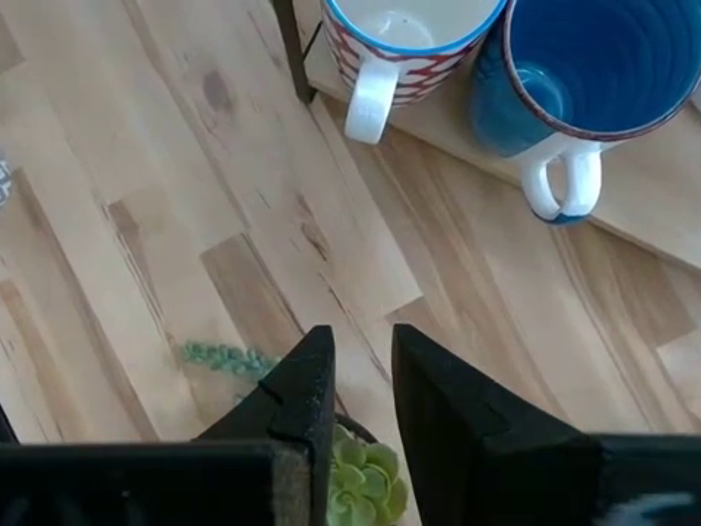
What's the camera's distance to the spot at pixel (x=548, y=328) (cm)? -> 35.2 cm.
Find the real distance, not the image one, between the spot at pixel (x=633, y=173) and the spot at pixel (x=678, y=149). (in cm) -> 3.3 cm.
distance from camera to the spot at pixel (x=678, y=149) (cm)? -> 31.2 cm.
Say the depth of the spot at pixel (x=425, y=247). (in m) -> 0.348 m.
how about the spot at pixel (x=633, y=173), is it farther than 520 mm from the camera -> No.
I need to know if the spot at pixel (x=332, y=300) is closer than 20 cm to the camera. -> No.
